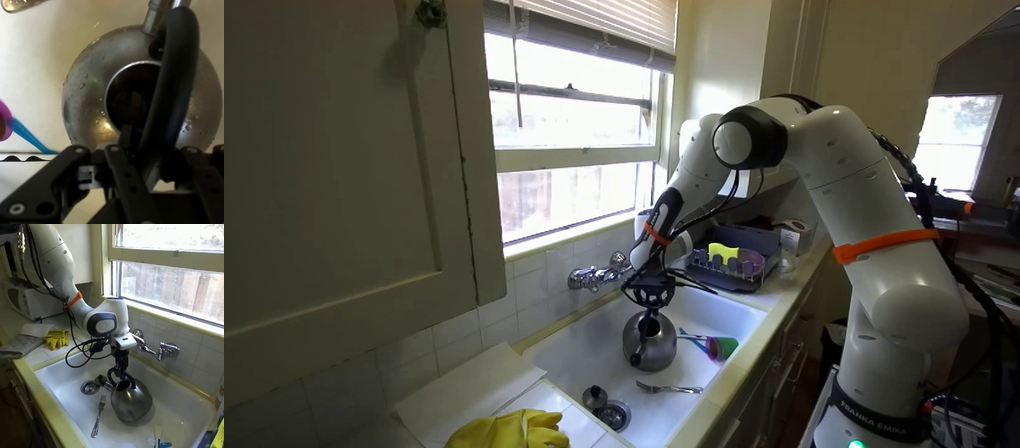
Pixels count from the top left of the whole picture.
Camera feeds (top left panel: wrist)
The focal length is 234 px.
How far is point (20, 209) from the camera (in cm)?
8.4
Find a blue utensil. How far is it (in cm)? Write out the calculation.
Pixel: (28, 135)
Edges: (13, 123), (50, 154)
Span in the image = √((50 − 13)² + (154 − 123)²) = 48 px
Actual span ≈ 9.0 cm
Distance from the camera = focal length × actual span / span in the image = 234 × 9.0 / 48 = 43.9 cm
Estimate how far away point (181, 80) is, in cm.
10.0
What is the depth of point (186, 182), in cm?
9.3
